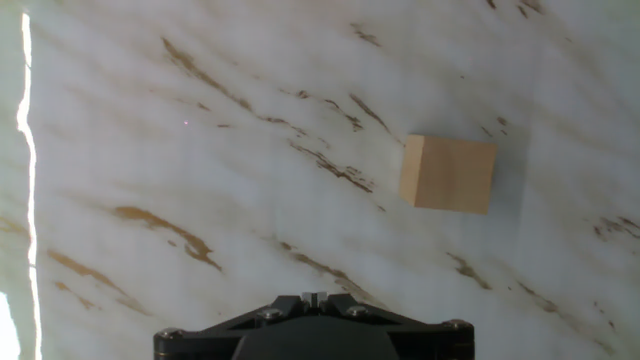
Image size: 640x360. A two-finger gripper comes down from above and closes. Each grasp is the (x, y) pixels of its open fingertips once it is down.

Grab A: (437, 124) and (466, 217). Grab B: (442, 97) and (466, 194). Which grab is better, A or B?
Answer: A

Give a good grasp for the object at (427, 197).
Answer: [[444, 121], [445, 220]]

